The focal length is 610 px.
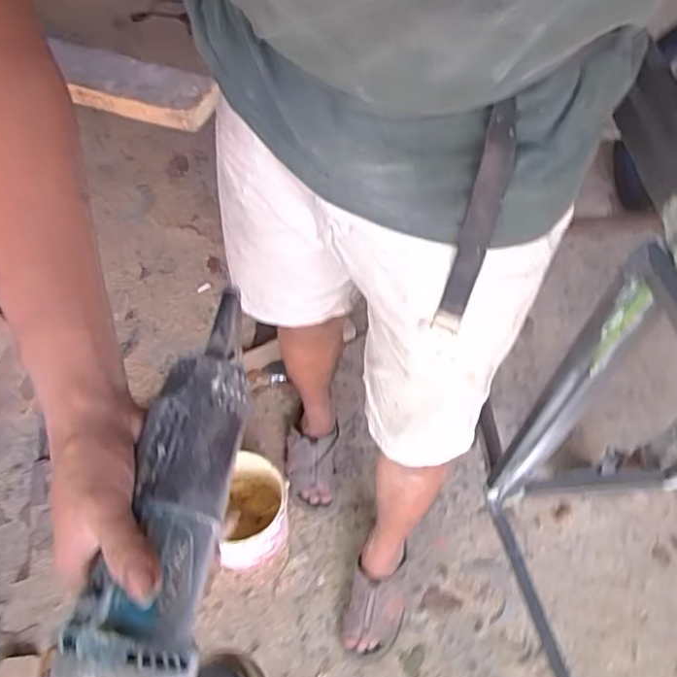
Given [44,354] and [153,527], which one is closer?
[153,527]

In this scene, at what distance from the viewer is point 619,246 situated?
5.492 ft

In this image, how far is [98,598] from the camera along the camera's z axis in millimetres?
308

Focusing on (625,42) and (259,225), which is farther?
(259,225)

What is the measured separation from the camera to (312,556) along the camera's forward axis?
1201 millimetres

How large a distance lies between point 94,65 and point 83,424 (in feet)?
1.253

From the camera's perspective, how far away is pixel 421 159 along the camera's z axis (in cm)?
48.3

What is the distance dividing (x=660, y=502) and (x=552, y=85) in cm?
112.0

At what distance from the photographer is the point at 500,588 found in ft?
3.798

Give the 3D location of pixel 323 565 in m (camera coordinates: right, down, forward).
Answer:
(-0.030, 0.467, 1.192)

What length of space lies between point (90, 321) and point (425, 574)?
98.3 cm

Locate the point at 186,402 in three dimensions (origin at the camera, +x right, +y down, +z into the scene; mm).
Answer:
(-92, 40, 363)

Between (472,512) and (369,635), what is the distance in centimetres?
34.8

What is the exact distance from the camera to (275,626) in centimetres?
111.0

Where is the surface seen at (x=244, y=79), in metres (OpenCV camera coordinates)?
(-0.080, -0.217, 0.545)

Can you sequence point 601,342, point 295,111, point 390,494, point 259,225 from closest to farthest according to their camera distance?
point 295,111
point 601,342
point 259,225
point 390,494

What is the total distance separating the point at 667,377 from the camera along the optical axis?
1.509m

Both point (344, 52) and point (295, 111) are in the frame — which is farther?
point (295, 111)

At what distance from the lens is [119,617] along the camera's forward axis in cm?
30.4

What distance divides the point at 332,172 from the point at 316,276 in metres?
0.242

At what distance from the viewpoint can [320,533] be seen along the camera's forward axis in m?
1.227

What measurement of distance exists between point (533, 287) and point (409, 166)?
17.4 centimetres

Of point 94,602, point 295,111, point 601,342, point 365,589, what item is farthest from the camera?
point 365,589
